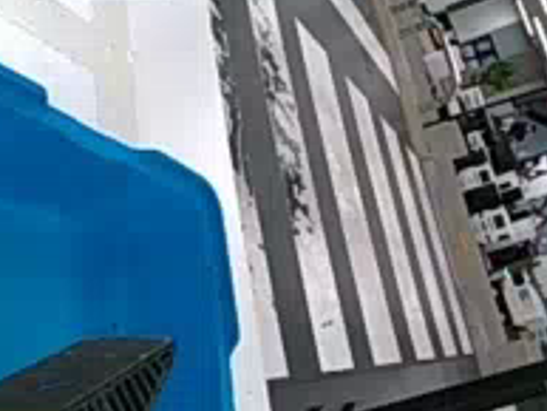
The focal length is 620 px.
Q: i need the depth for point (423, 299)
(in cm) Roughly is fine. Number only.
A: 481
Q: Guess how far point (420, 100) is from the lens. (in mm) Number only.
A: 7208
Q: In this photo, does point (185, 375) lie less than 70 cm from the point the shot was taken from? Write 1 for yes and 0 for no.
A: 1
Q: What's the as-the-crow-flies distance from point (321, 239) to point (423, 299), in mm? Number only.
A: 1961
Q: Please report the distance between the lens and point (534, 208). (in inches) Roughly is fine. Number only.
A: 299
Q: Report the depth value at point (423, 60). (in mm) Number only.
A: 7184
